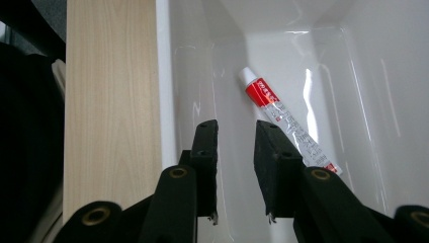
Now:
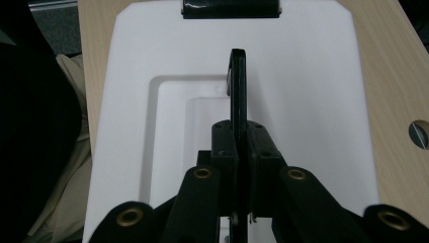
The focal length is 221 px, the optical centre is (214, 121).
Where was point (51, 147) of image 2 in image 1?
[29, 190]
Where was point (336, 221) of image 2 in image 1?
on the gripper
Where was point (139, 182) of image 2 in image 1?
out of view
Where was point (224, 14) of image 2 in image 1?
out of view
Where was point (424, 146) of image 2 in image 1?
out of view
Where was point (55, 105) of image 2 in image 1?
[37, 135]
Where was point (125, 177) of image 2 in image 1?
out of view
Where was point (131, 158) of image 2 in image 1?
out of view
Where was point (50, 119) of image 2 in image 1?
[28, 155]
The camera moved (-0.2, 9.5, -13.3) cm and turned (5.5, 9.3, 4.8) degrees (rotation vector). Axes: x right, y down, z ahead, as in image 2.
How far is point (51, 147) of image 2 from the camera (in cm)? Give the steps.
Same point in image 1: (29, 190)
Lens distortion: small
Corrected for the turn = (29, 190) rotated by (-5.5, -9.3, -4.8) degrees = (-44, 250)
Shift in y = 250 - 147 = 103 px
Pixels from centre = 250 - 121 = 129 px
Depth = (focal length * move down - pixels from centre * move ahead) / shift = (221 * 9.5 - 129 * (-13.3)) / 103 = (2099.5 - (-1715.7)) / 103 = 3815.2 / 103 = 37.0 cm
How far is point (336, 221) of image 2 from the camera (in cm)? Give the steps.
Same point in image 1: it moves with the camera, so can't triangulate
Depth ≈ 5.1 cm
